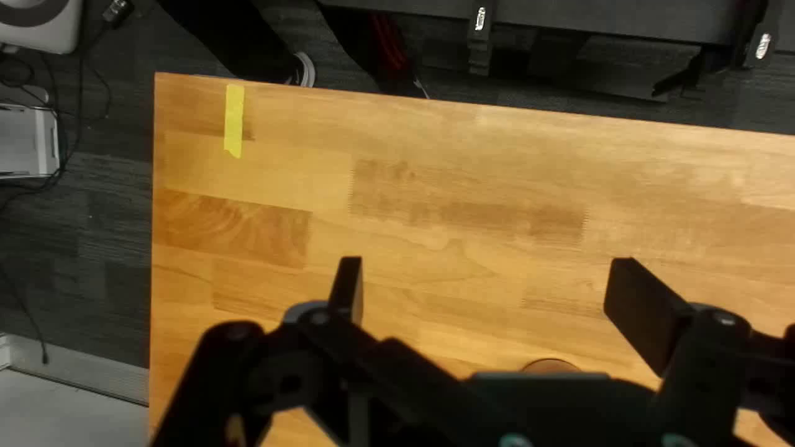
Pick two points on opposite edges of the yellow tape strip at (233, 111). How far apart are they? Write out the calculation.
Real span ≈ 8.6 cm
Edge pixels: (232, 155), (235, 85)
Span in pixels = √((235 − 232)² + (155 − 85)²) = 70 px
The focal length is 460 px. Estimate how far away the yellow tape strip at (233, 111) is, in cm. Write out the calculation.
Distance from the camera = focal length × real span / span in pixels = 460 × 8.6 / 70 = 56.5 cm
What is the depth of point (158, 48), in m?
1.470
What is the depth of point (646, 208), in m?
0.476
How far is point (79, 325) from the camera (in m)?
1.729
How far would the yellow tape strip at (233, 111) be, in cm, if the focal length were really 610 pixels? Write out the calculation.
Distance from the camera = focal length × real span / span in pixels = 610 × 8.6 / 70 = 74.9 cm
